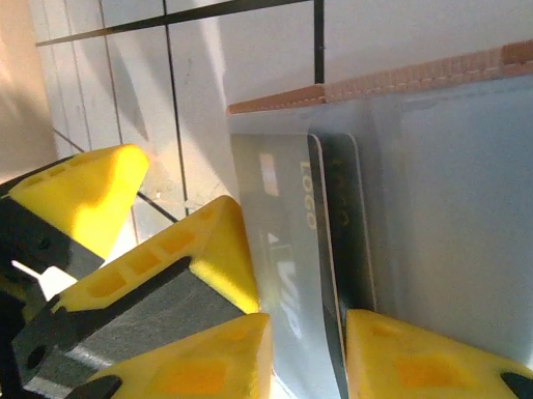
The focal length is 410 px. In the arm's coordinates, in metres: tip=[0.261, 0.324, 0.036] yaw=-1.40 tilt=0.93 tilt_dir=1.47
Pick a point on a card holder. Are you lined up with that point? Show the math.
Card holder: pixel (484, 220)
Spot straight below the gripper: (330, 320)
Error right in the image ≈ 0.032 m
Error up in the image ≈ 0.032 m
Image right, in the arm's axes = (cos(yaw), sin(yaw)) = (cos(-1.40), sin(-1.40)) = (0.170, -0.985)
Image up, in the arm's axes = (-sin(yaw), cos(yaw)) = (0.985, 0.170)
Move = error right × image right + error up × image up = 0.032 × (0.170, -0.985) + 0.032 × (0.985, 0.170) = (0.037, -0.026) m
New position = tip + move = (0.261, 0.324) + (0.037, -0.026) = (0.298, 0.298) m
Length of the move = √(0.037² + (-0.026)²) = 0.045 m
Lined up (within 0.02 m)? 0.045 ≥ 0.02, so no
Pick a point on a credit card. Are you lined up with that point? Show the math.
Credit card: pixel (339, 220)
Spot straight below the gripper: (330, 320)
Error right in the image ≈ 0.000 m
Error up in the image ≈ 0.024 m
Image right, in the arm's axes = (cos(yaw), sin(yaw)) = (cos(-1.40), sin(-1.40)) = (0.170, -0.985)
Image up, in the arm's axes = (-sin(yaw), cos(yaw)) = (0.985, 0.170)
Move = error right × image right + error up × image up = 0.000 × (0.170, -0.985) + 0.024 × (0.985, 0.170) = (0.024, 0.004) m
New position = tip + move = (0.261, 0.324) + (0.024, 0.004) = (0.285, 0.328) m
Length of the move = √(0.024² + 0.004²) = 0.024 m
Lined up (within 0.02 m)? 0.024 ≥ 0.02, so no
